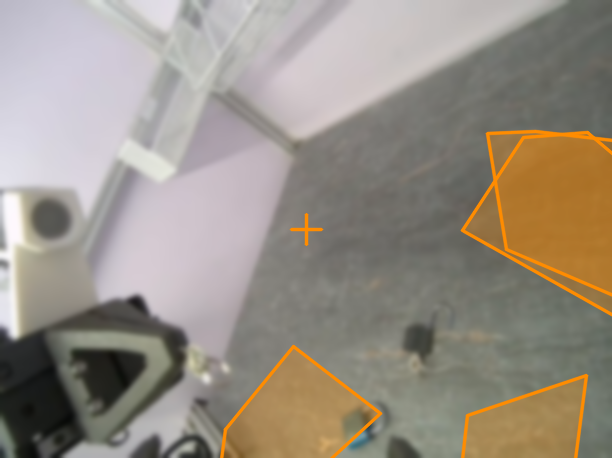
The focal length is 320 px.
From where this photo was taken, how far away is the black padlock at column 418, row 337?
388 mm
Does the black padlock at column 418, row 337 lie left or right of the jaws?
Right
